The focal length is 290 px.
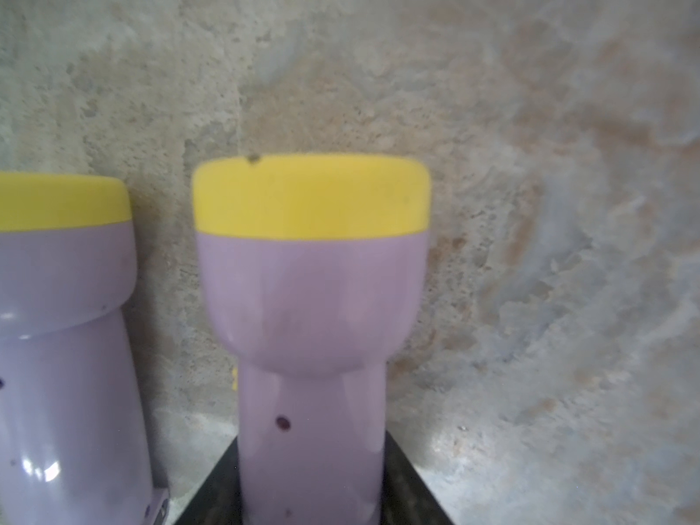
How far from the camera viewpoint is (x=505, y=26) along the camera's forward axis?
0.07 metres

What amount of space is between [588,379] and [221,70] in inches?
5.00

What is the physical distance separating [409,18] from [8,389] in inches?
4.95

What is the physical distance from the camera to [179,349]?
9.2 centimetres

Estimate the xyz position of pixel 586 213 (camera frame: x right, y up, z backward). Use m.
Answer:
(0.057, 0.011, -0.081)

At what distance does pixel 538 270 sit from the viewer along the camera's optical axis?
8.3 cm

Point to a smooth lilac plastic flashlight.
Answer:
(309, 295)

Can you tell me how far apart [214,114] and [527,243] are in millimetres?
91

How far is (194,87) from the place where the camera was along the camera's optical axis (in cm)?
8.0

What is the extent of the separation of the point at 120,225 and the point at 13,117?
0.06m

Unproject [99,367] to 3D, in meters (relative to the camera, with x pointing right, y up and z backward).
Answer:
(-0.066, -0.026, -0.069)

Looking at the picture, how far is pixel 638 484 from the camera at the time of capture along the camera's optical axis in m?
0.09

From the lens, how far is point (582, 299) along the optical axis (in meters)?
0.08

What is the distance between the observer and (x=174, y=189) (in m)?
0.08

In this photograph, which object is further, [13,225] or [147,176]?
[147,176]

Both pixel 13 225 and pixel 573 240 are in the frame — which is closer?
pixel 13 225

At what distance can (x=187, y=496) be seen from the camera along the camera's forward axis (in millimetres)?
101
